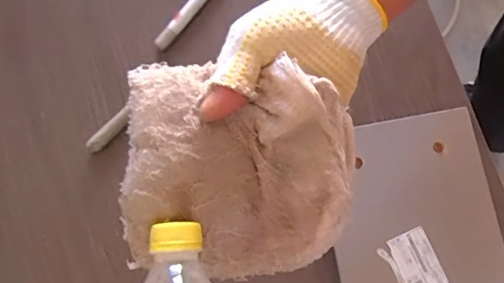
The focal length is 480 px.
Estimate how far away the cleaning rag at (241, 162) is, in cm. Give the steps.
Opposite edges: (125, 168), (355, 166)
Real size: about 15.4 cm
Size in pixels = sqrt((355 - 125)^2 + (168 - 166)^2) = 230 px
Depth = focal length * real size / size in pixels = 480 * 15.4 / 230 = 32.1 cm
